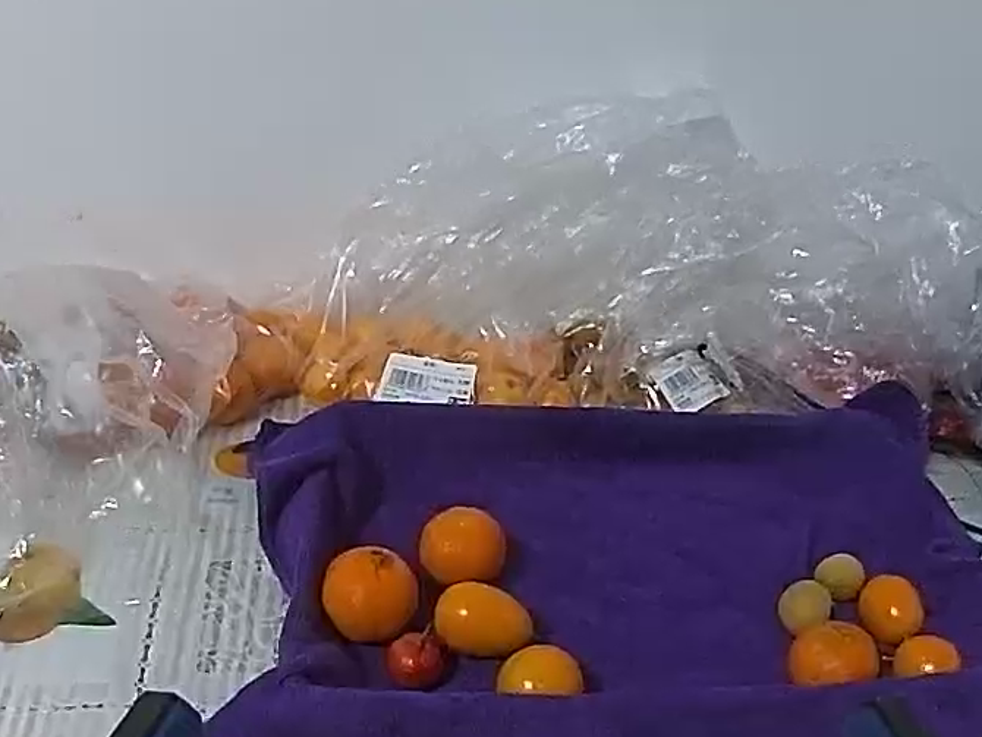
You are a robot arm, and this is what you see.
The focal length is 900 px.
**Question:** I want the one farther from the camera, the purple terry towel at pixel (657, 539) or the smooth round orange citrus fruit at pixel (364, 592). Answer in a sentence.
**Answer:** Out of the purple terry towel at pixel (657, 539) and the smooth round orange citrus fruit at pixel (364, 592), the one further from the camera is the purple terry towel.

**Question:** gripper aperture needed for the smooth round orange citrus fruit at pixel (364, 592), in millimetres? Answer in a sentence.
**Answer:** Edge to edge, the smooth round orange citrus fruit at pixel (364, 592) spans 42 mm.

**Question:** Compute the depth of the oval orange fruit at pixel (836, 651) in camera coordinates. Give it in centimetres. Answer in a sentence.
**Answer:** The oval orange fruit at pixel (836, 651) sits 37.3 cm from the camera.

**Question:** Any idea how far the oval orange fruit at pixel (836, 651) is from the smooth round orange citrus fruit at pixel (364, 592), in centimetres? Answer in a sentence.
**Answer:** A string stretched from the oval orange fruit at pixel (836, 651) to the smooth round orange citrus fruit at pixel (364, 592) would measure 20.7 cm.

